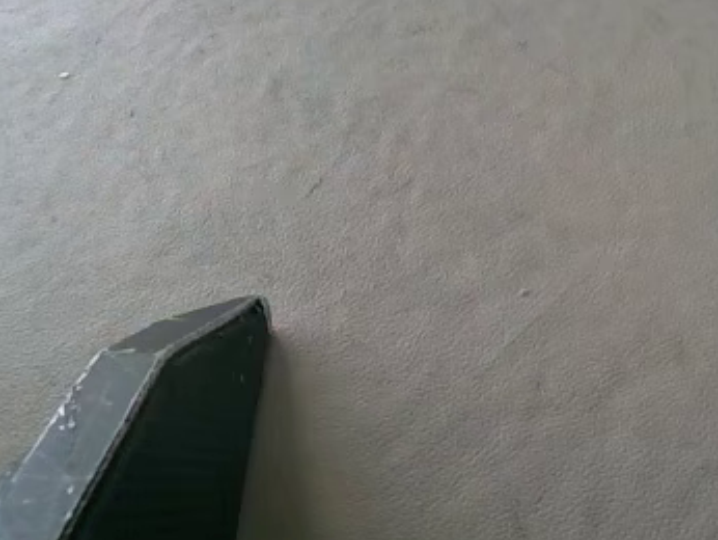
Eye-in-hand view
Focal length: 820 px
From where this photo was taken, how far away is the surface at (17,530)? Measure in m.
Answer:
0.062m.
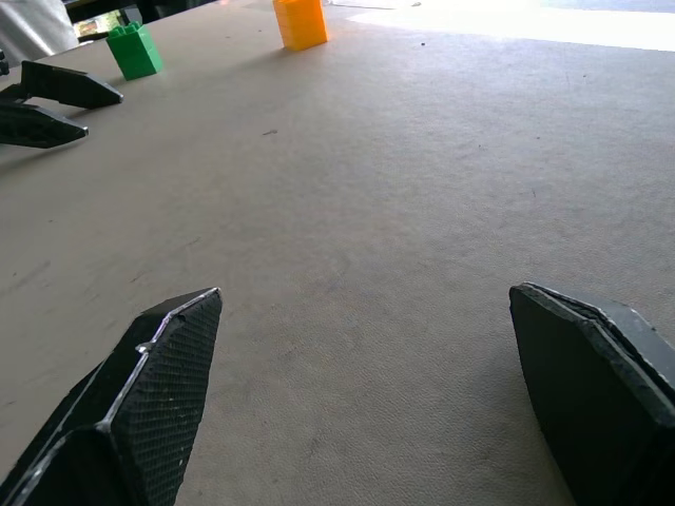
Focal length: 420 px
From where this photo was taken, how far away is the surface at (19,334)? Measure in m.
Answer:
0.149m.
